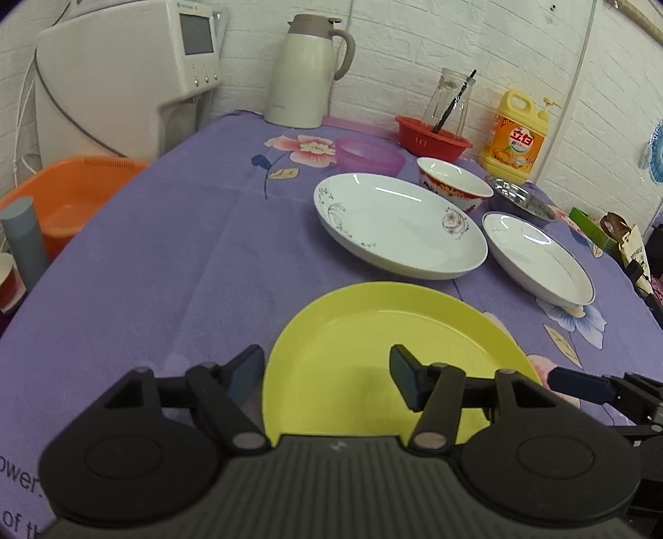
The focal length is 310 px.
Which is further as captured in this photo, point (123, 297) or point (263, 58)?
point (263, 58)

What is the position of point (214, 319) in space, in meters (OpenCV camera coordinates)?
(-0.083, 0.028, 0.186)

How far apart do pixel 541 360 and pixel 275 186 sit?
0.333m

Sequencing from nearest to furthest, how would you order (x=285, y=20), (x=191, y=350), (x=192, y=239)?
(x=191, y=350) < (x=192, y=239) < (x=285, y=20)

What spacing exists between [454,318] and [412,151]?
511mm

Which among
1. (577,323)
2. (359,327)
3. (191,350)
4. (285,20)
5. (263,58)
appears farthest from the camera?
(263,58)

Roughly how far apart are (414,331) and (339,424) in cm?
9.0

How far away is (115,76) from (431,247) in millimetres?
650

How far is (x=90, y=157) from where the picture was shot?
47.2 cm

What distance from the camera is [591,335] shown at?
26.8cm

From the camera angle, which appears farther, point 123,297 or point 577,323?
point 577,323

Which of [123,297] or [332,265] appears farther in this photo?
[332,265]

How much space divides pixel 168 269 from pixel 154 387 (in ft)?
0.509

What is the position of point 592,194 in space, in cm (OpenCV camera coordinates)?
(91.1, -29.6, 82.5)

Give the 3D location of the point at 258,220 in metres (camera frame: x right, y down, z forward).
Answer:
(-0.080, -0.052, 0.285)

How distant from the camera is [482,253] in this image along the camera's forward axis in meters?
0.276

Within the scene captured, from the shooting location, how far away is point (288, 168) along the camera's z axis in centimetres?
39.9

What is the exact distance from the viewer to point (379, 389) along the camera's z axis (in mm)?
163

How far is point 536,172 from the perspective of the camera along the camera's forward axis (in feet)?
2.600

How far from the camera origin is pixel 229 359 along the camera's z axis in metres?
0.167

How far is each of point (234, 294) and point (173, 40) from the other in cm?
51.4

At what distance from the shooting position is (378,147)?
436 mm

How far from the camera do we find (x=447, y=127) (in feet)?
1.948
